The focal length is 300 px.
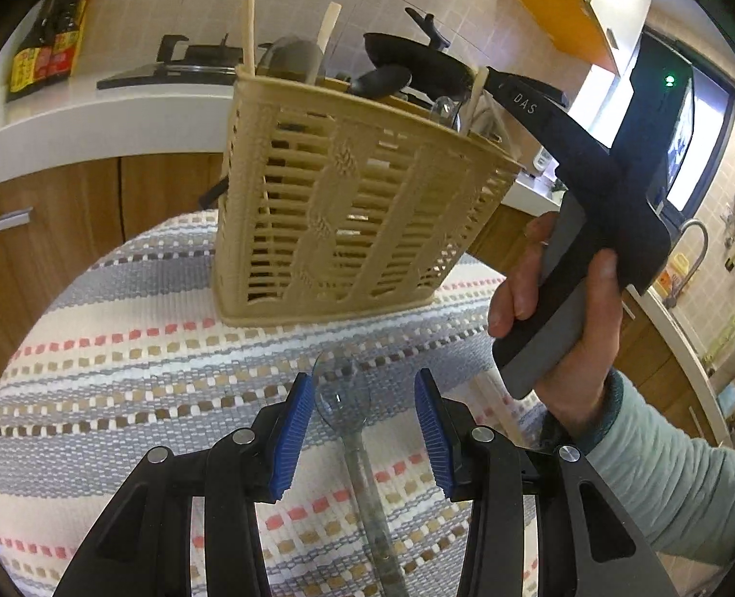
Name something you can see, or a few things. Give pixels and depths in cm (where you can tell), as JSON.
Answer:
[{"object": "striped woven mat", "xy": [123, 372], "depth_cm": 12.4}, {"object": "clear plastic spoon", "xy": [361, 450]}, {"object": "tan slotted utensil basket", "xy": [346, 212], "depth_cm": 14.6}]

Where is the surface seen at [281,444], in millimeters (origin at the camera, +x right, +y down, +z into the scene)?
(-24, 41, 75)

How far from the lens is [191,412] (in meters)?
0.129

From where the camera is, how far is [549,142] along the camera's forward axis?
0.340 ft

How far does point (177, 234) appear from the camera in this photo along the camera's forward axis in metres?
0.208

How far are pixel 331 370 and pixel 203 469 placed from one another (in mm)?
124

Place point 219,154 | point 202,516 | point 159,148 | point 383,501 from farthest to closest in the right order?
point 219,154 > point 159,148 > point 383,501 > point 202,516

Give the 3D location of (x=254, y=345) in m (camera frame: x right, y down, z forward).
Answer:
(-0.070, 0.029, 0.174)

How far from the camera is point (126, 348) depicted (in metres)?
0.133

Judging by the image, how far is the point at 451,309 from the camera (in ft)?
0.893

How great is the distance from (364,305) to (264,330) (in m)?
0.074

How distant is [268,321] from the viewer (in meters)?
0.185

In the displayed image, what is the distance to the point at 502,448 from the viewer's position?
0.069 m

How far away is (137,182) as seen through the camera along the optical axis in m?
0.194

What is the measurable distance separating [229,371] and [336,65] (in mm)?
864

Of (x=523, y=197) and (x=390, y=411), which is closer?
(x=390, y=411)

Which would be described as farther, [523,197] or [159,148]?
[523,197]

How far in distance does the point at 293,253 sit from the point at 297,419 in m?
0.092
